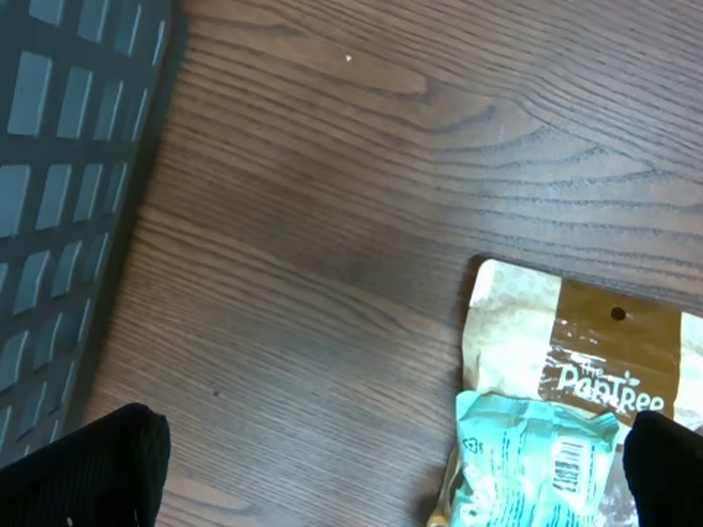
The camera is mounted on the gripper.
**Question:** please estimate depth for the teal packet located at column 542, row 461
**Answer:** 8.9 in

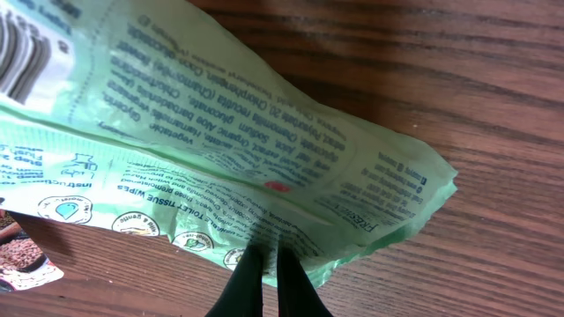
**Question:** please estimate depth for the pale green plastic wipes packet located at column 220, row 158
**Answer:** 2.6 in

